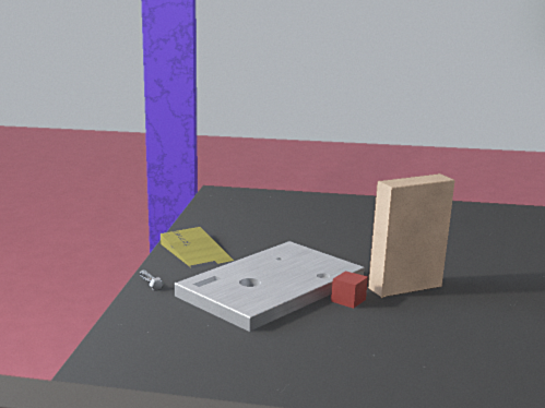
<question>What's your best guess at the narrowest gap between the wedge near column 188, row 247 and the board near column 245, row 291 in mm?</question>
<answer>28</answer>
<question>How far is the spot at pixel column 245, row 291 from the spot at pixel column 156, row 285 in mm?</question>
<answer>98</answer>
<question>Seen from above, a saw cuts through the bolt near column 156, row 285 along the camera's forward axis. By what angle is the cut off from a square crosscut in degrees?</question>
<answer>56</answer>
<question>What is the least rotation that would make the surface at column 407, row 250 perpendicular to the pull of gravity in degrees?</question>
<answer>90</answer>
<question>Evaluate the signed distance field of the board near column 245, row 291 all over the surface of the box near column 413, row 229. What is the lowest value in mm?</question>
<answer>18</answer>
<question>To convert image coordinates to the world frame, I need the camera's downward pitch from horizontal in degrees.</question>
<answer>18</answer>
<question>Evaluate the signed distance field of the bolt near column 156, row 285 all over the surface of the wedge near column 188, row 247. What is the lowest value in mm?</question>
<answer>55</answer>
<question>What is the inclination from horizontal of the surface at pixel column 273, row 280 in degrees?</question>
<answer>0</answer>
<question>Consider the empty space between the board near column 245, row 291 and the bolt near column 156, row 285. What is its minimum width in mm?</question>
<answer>21</answer>
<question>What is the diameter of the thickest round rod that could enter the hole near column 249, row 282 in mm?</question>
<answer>22</answer>
